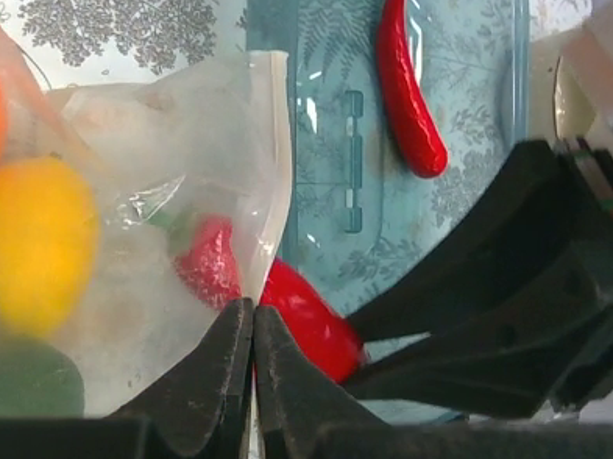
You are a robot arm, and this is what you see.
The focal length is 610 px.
> Report the depth value at the spot at (440,272). Tell me briefly.
About 25 cm.
> If you measured from the camera, would the spot at (234,356) or the spot at (198,458) be closer? Tell me briefly.
Going with the spot at (198,458).
> Identify whichever of the spot at (584,55) and the spot at (85,160) lies farther from the camera. Tell me briefly.
The spot at (85,160).
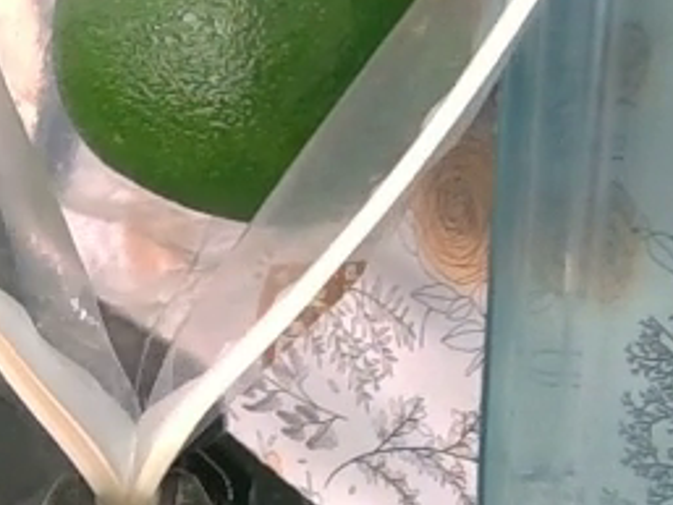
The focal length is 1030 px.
> Report the depth value at the spot at (386,312). Tell me briefly.
About 31 cm.
> If you measured from the camera, would the spot at (530,320) or the spot at (378,359) be closer? Tell me briefly.
Going with the spot at (530,320).
> Identify whichever of the spot at (545,242) and the spot at (451,328) lies farther from the camera. Tell me briefly.
The spot at (451,328).
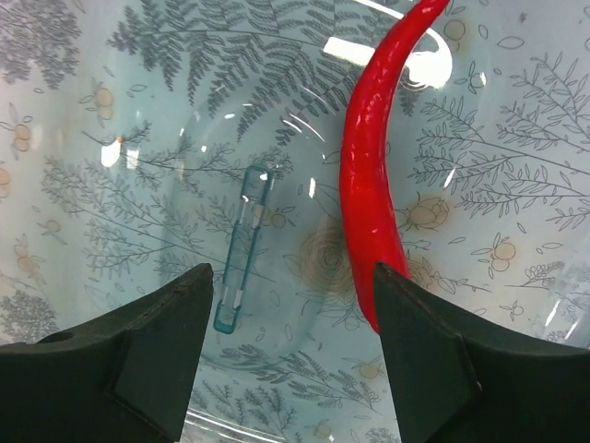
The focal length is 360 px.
> Report the depth value at the spot at (149,125). Tell me briefly.
About 19 cm.
> Identify whichever of the spot at (151,29) and the spot at (199,325) lies farther from the camera. Tell me briefly.
The spot at (151,29).
